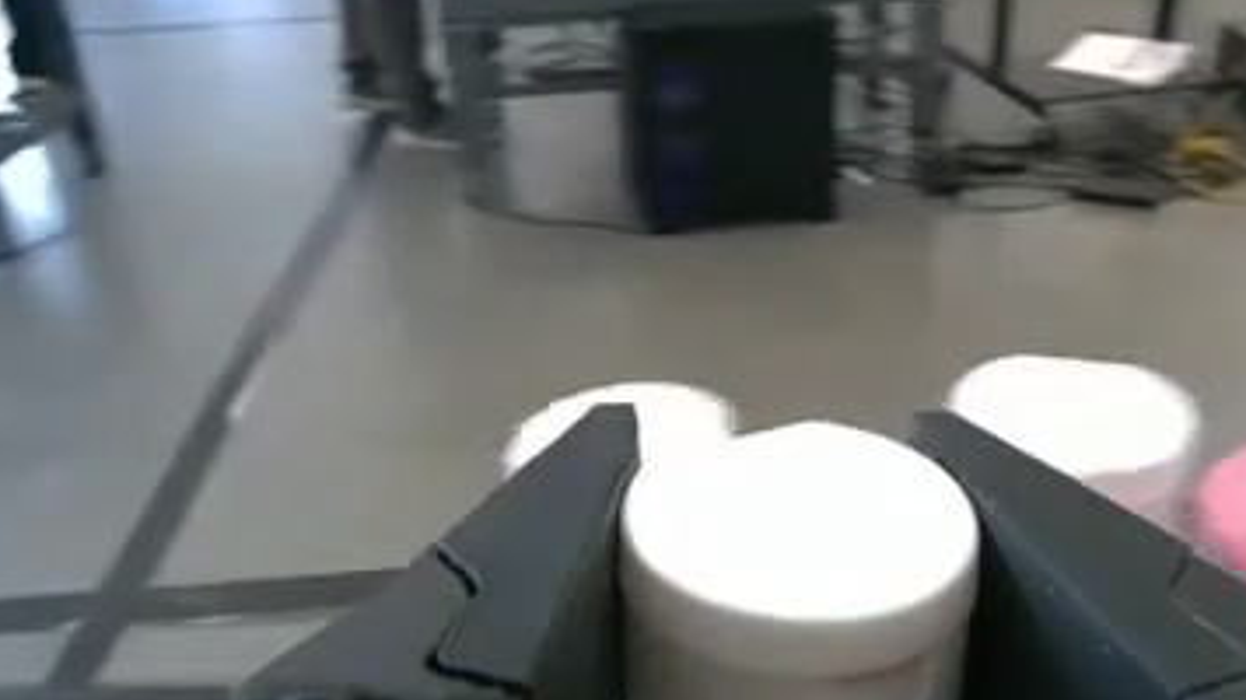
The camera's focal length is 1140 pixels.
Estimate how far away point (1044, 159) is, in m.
2.847
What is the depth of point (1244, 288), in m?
2.249
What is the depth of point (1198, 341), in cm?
208.1
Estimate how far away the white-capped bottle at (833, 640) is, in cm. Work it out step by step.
Actual span ≈ 2.5 cm
Endpoints: (628, 640), (964, 640)
Span in the image = 964 - 628 = 336 px
Depth = focal length × actual span / span in the image = 1140 × 2.5 / 336 = 8.5 cm
